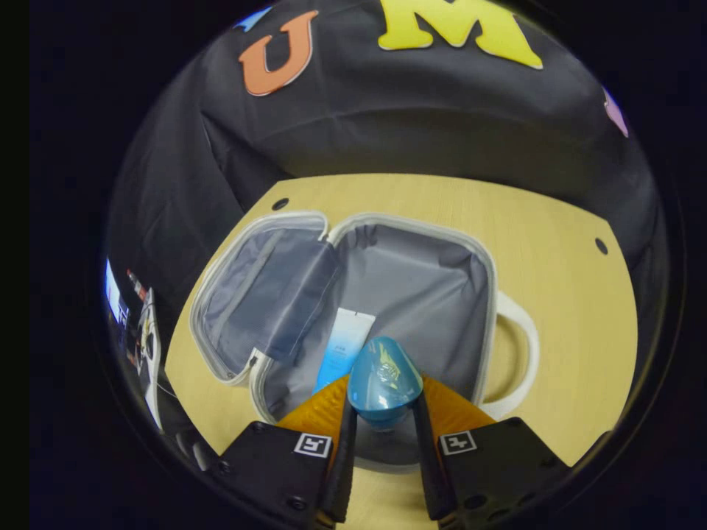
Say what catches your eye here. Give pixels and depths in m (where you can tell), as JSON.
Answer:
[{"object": "wooden table", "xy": [560, 294], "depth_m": 0.228}, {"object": "suitcase", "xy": [419, 228], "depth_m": 0.271}, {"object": "blue-and-white tube", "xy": [345, 346]}, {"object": "blue rounded bottle", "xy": [383, 383], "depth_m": 0.102}]

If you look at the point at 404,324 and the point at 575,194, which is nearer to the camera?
the point at 404,324

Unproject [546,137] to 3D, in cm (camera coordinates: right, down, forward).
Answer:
(38.7, -31.7, 28.0)

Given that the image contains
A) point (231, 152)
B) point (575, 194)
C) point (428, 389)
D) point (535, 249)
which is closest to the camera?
point (428, 389)

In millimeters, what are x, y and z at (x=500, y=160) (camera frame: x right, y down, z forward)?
(323, -277, 397)

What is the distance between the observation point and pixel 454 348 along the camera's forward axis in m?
0.227

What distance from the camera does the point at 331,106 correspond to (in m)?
0.470

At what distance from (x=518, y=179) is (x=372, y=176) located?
1.218 feet

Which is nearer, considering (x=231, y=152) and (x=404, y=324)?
(x=404, y=324)

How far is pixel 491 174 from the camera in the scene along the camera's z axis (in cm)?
43.7

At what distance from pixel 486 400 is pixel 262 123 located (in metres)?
0.911

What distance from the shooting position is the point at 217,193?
29.94 inches

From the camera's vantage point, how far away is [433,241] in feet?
0.884

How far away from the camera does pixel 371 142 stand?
1.730 feet

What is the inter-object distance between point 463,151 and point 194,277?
0.973 meters

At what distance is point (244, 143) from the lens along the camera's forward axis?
66.5 cm

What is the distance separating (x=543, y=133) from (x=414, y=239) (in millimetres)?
416

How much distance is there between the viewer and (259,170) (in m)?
0.762
